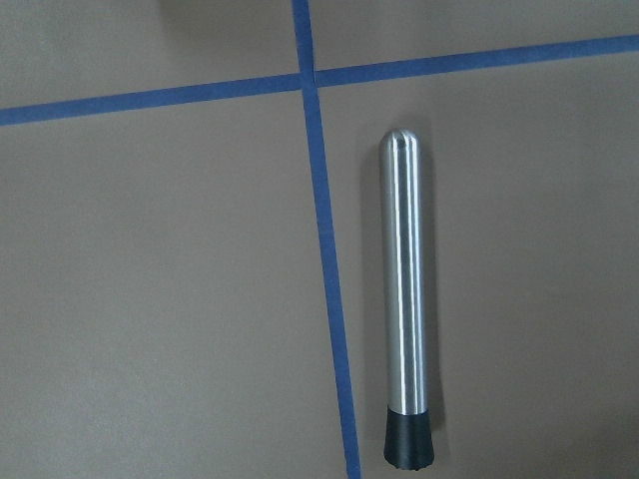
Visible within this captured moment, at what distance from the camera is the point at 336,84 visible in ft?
0.926

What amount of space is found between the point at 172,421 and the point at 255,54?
24.6cm

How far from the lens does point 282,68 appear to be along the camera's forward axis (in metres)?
0.281

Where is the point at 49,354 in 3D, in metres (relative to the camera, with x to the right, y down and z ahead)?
(-0.180, 0.075, 0.308)

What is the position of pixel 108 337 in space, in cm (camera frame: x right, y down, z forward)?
(-14.0, 6.3, 30.6)

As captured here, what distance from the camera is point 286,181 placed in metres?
0.291

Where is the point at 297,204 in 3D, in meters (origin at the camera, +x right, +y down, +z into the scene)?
(-0.015, -0.024, 0.293)

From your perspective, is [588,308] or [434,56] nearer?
[434,56]

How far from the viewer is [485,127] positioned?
28.6 centimetres

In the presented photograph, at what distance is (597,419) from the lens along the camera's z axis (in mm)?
316

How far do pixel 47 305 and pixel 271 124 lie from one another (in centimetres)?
18.8

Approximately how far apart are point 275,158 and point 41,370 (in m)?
0.211

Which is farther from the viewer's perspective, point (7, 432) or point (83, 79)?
point (7, 432)

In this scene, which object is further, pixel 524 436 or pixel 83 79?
pixel 524 436

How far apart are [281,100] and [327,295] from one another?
0.414 ft

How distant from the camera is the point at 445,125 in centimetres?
28.6

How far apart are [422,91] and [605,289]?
0.175 m

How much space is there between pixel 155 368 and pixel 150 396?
2.0 cm

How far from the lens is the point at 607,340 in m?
0.307

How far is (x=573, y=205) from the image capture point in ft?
0.963

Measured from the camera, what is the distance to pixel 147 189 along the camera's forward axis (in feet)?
0.957
